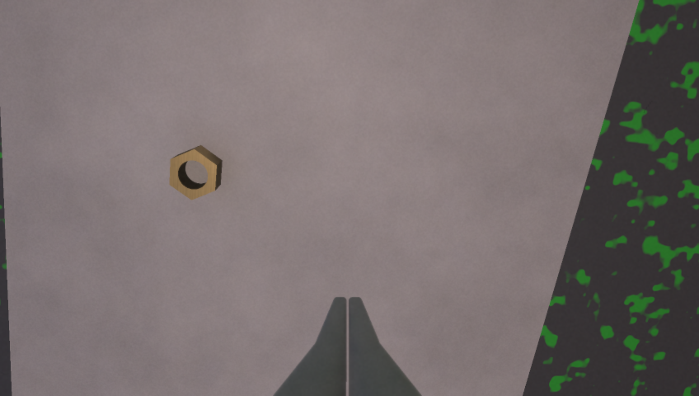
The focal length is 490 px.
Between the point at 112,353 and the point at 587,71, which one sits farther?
the point at 112,353

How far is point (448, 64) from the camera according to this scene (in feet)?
0.674

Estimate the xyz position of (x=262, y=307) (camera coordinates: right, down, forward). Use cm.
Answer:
(-4.2, 5.2, 23.6)

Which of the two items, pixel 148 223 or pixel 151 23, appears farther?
pixel 148 223

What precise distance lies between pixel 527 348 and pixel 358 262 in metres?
0.096

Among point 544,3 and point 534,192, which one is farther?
point 534,192

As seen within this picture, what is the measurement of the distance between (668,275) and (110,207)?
0.260 m

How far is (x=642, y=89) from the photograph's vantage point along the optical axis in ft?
0.687

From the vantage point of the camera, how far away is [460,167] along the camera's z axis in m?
0.218

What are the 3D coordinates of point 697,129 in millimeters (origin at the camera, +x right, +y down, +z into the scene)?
(151, -30, 214)

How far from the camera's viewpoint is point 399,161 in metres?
0.217

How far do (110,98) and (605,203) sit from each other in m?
0.221

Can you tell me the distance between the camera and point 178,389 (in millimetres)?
248

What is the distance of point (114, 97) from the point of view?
0.681 ft

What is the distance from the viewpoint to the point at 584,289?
235mm

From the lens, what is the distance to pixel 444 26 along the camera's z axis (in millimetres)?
201

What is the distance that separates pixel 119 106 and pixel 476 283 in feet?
0.583

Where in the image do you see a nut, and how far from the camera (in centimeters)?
(183,179), 21.1 centimeters
